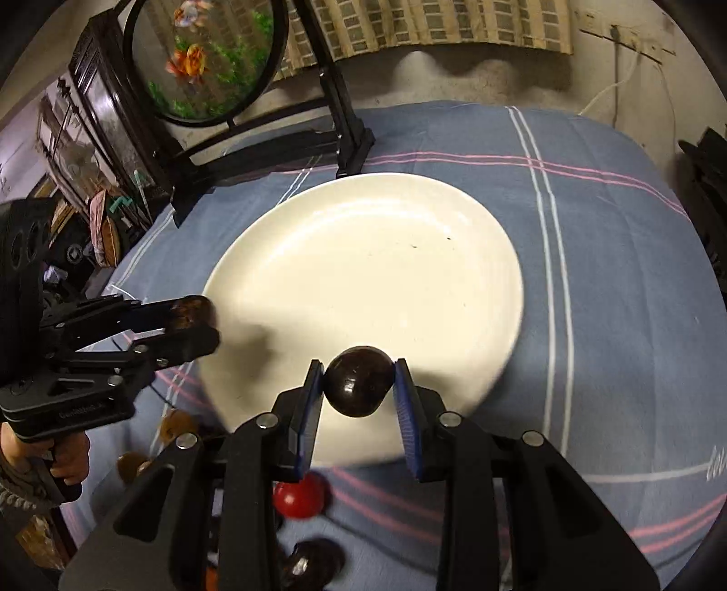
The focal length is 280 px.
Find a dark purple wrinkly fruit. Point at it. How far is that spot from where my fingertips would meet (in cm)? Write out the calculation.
Where the fingertips would meet: pixel (362, 374), depth ≈ 12.9 cm
Dark purple wrinkly fruit: pixel (359, 378), depth ≈ 10.9 cm
Forward = object depth - fingertip depth = 10.9 - 12.9 = -2.0 cm
Right of the fingertips ≈ -0.1 cm
Down from the fingertips ≈ -0.4 cm
Distance = sqrt(forward^2 + right^2 + down^2) = sqrt((-2.0)^2 + (-0.1)^2 + (-0.4)^2) = 2.0 cm
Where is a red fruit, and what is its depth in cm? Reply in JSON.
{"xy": [304, 499], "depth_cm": 12.5}
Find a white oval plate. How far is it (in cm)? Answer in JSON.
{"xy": [402, 265], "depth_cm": 22.1}
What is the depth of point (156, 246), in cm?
40.0
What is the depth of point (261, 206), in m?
0.350
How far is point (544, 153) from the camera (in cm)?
23.6
